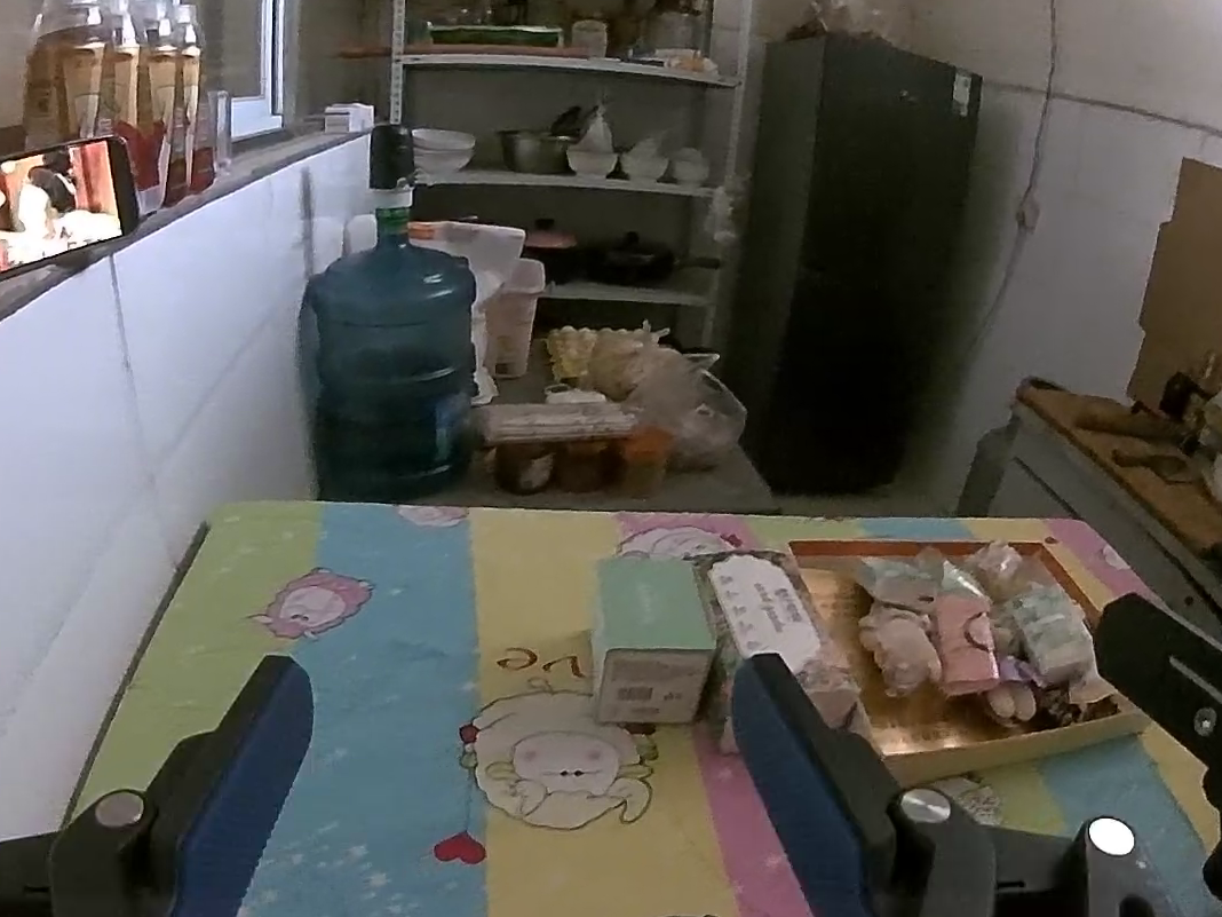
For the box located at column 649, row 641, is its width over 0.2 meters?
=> No.
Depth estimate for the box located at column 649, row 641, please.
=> Close to 395 millimeters.
